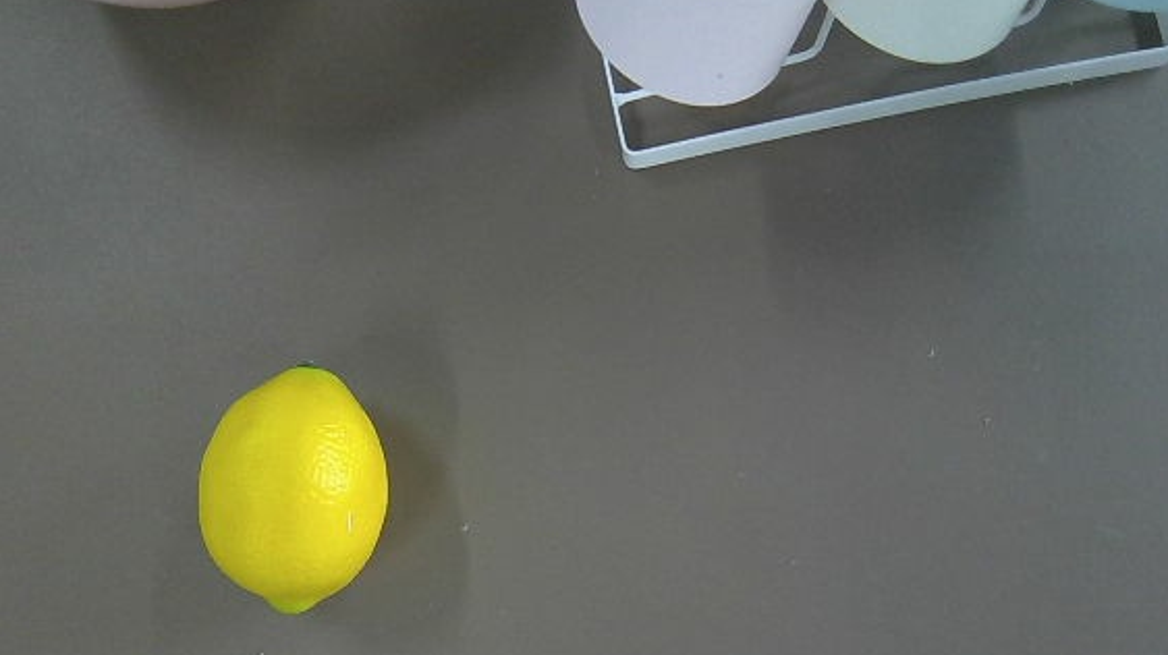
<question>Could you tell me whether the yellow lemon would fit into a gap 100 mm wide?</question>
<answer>yes</answer>
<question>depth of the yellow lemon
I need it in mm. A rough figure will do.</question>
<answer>Somewhere near 336 mm.</answer>
